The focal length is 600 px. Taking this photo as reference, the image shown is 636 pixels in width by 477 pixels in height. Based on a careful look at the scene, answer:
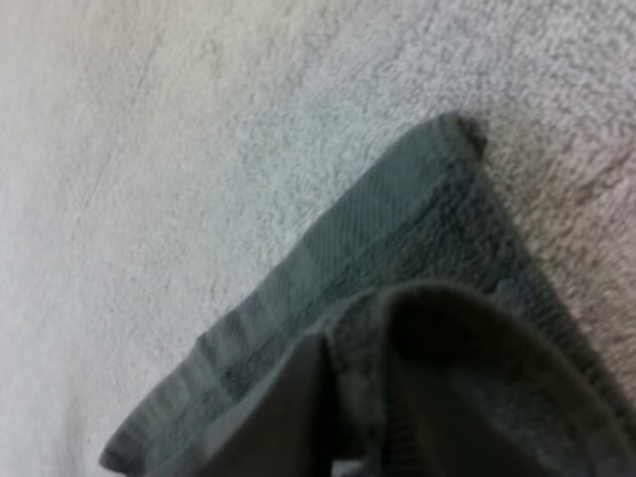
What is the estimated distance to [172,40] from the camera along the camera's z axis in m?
0.245

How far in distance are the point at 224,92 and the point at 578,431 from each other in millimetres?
161

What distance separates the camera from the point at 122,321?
0.319 meters

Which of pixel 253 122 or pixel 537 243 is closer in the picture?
pixel 537 243

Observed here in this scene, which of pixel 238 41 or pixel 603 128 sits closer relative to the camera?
pixel 603 128

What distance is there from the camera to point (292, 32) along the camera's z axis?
19.1 cm

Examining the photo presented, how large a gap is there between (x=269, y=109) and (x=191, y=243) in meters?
0.078

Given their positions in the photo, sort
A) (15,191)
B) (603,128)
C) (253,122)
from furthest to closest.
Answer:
(15,191) > (253,122) > (603,128)

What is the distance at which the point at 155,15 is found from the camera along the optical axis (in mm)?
252

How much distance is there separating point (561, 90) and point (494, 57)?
0.019 meters

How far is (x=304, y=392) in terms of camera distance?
0.284ft

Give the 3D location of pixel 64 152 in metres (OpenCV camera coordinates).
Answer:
(-0.149, -0.055, 0.348)

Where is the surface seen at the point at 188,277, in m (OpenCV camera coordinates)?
(-0.059, 0.013, 0.261)

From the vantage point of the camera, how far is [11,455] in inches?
21.10

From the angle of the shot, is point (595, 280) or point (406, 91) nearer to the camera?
point (595, 280)

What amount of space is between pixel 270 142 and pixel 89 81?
151mm

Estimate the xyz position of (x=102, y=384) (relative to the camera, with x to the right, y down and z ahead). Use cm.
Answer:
(-12.8, 7.8, 35.1)

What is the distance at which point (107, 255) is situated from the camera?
32.2 cm

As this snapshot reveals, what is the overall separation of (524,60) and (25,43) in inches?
13.25

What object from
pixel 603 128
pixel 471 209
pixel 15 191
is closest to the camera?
pixel 603 128

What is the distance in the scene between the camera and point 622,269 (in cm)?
12.5

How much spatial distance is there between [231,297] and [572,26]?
156 millimetres

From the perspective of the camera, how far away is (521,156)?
139mm
